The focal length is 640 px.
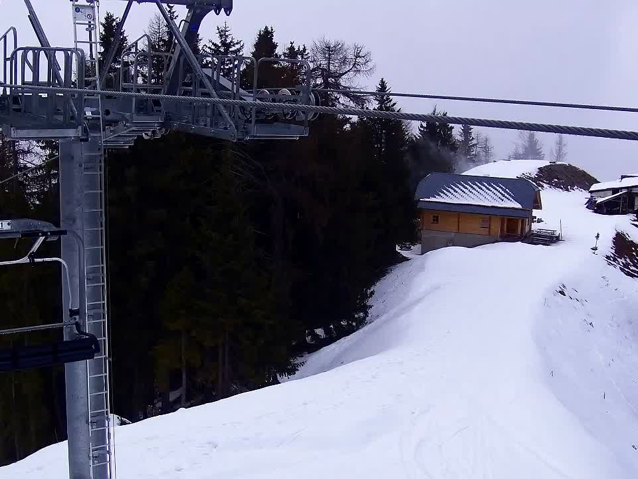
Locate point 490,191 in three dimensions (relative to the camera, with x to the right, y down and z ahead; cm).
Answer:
(1153, -320, 4258)

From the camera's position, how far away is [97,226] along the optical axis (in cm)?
900

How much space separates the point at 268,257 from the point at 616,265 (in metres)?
22.7

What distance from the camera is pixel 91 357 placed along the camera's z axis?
7.98m

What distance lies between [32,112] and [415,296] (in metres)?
22.2

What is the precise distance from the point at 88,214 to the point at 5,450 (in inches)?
800

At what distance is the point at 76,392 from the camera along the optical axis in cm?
904

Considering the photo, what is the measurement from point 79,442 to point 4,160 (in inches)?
767

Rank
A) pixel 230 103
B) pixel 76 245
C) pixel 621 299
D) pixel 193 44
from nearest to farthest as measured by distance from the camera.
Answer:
pixel 230 103 → pixel 76 245 → pixel 193 44 → pixel 621 299

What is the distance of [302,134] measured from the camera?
1041 centimetres

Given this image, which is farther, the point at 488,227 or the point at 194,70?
the point at 488,227

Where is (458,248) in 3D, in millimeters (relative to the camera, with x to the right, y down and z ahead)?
(8105, 521, 36891)

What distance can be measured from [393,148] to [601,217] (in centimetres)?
2500

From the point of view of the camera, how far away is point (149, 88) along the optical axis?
10776 mm

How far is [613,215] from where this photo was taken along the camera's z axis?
55463 mm

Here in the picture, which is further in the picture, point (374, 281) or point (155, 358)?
point (374, 281)

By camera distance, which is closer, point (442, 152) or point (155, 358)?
point (155, 358)

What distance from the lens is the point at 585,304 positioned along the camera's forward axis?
30128 mm

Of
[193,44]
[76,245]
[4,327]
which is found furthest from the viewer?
[4,327]

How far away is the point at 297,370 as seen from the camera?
27494 mm

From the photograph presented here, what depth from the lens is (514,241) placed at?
41128 mm

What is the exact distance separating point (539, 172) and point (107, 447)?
2847 inches

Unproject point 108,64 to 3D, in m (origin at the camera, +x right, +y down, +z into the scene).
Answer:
(-3.21, -2.68, 10.05)
